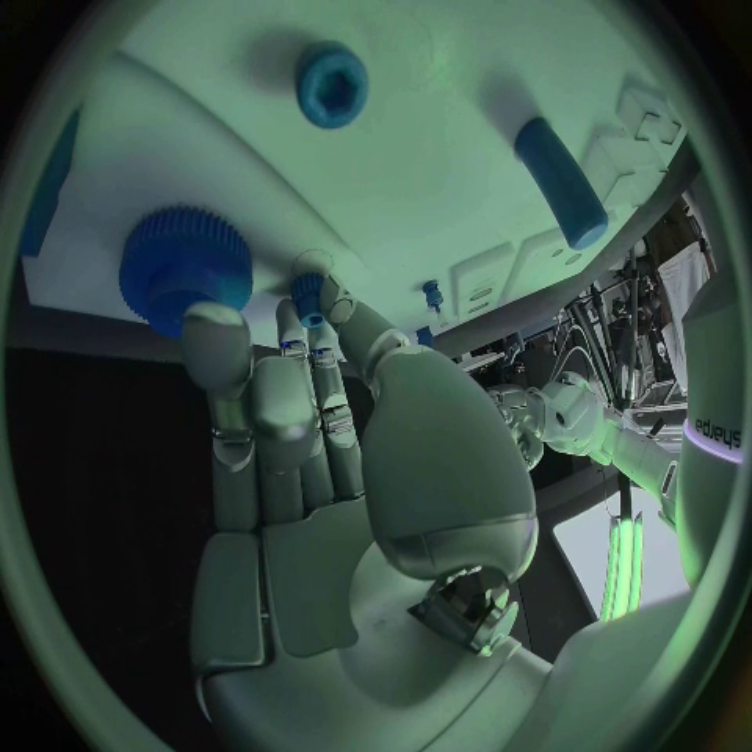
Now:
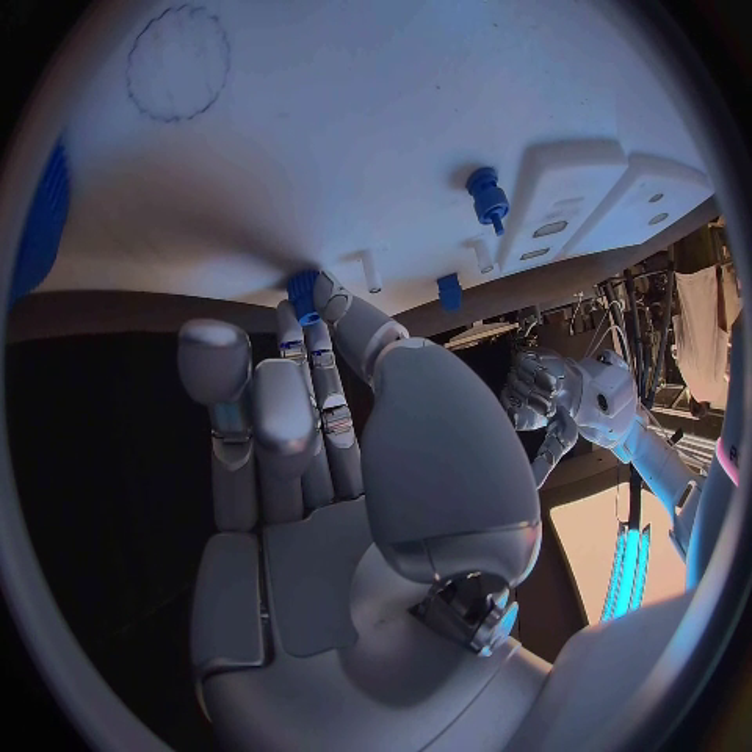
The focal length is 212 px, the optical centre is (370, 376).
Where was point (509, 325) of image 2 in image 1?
[496, 355]
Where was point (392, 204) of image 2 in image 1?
[384, 304]
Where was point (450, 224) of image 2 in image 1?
[416, 305]
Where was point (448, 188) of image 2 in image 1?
[412, 293]
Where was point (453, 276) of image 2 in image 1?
[426, 328]
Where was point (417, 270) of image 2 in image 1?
[400, 329]
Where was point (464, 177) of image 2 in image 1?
[419, 287]
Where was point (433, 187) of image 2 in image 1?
[404, 294]
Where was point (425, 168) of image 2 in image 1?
[399, 289]
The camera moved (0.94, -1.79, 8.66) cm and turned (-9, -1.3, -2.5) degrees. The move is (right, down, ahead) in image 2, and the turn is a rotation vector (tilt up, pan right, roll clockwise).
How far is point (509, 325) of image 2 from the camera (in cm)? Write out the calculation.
Match in image 1: (496, 355)
Lens distortion: too large to triangulate
Depth: about 124.8 cm
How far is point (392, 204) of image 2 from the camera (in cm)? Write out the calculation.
Match in image 1: (384, 304)
Lens distortion: too large to triangulate
Depth: about 7.4 cm
